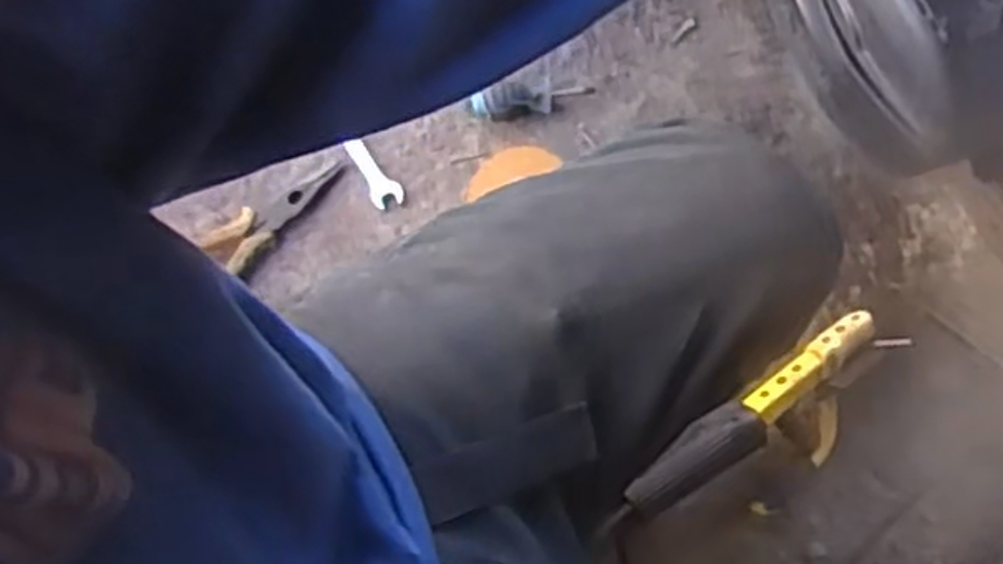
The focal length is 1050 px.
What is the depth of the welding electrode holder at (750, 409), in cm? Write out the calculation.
Edges: (616, 514), (875, 328)
Real span ≈ 25.0 cm
Span in pixels = sqrt((875 - 616)^2 + (514 - 328)^2) = 319 px
Distance = focal length * real span / span in pixels = 1050 * 25.0 / 319 = 82.3 cm
